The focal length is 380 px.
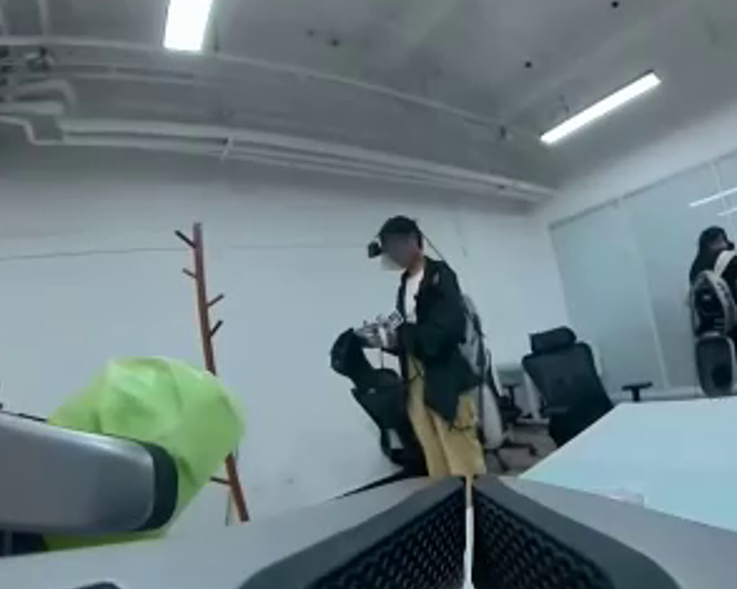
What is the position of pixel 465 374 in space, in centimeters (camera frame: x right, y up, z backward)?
(42.8, -37.2, -167.0)

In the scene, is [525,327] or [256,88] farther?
[525,327]

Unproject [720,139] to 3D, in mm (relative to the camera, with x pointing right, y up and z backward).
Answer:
(3081, 1461, -2292)

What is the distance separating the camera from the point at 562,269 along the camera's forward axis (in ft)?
13.112

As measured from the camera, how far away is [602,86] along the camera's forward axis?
3010mm

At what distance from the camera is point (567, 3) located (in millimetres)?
2232

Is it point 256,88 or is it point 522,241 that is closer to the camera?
point 256,88

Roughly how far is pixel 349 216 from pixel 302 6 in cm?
165.0

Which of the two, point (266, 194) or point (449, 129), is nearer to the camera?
point (266, 194)

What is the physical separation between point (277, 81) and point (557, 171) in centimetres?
317.2

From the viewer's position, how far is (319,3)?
2332mm

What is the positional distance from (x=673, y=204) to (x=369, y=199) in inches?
114.97

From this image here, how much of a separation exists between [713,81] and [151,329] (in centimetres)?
504.0

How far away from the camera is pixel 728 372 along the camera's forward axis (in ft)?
5.041

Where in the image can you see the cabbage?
(166,394)

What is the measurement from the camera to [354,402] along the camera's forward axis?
2901mm

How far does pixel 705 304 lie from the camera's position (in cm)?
167.7

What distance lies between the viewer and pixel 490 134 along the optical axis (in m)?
3.709
